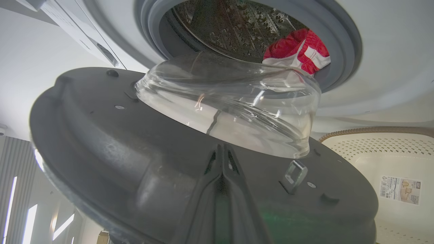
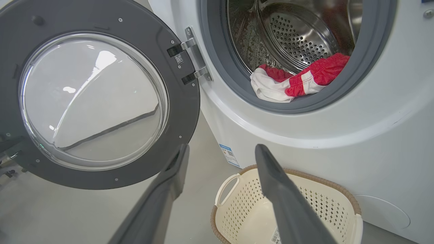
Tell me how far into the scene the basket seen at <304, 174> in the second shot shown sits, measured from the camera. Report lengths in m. 0.380
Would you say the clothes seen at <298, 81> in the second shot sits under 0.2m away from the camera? no
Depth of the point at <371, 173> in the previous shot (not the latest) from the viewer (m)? 0.422
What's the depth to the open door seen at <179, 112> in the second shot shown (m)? 0.434
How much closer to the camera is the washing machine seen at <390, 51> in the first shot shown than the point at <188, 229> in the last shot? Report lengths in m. 0.360
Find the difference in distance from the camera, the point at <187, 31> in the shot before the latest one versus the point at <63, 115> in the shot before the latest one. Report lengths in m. 0.229
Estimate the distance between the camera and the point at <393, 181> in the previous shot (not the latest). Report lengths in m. 0.374
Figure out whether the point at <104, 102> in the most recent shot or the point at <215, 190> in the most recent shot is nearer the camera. point at <104, 102> in the most recent shot
